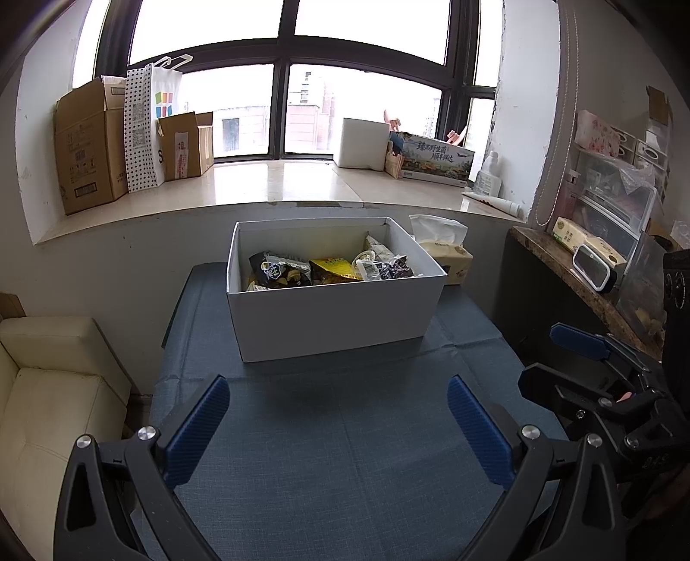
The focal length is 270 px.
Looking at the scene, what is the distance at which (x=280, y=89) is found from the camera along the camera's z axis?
73.6 centimetres

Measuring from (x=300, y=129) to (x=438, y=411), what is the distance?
1032mm

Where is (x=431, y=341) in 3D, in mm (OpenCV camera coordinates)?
(147, 69, 410)

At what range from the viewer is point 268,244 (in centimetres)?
45.9

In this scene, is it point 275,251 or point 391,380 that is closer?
point 391,380

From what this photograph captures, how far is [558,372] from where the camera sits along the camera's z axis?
0.304ft

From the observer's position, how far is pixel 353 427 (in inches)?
11.34

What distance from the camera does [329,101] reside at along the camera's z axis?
82.5cm

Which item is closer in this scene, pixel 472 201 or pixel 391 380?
pixel 391 380

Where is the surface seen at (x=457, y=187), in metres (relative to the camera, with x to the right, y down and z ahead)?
(0.439, -0.421, 0.864)

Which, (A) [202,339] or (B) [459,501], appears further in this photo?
(A) [202,339]

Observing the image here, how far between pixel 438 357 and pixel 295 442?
0.804 feet

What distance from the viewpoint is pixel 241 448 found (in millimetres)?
248

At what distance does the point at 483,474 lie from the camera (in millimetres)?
235

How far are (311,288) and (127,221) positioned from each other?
18.34 inches

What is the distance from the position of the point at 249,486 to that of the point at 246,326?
187 millimetres

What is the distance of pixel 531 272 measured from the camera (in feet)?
2.63

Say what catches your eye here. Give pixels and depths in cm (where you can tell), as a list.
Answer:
- blue tablecloth (345,439): 27.5 cm
- dark counter (573,276)
- tissue pack (444,249): 50.7 cm
- white open box (336,319): 33.5 cm
- cream sofa (48,388)
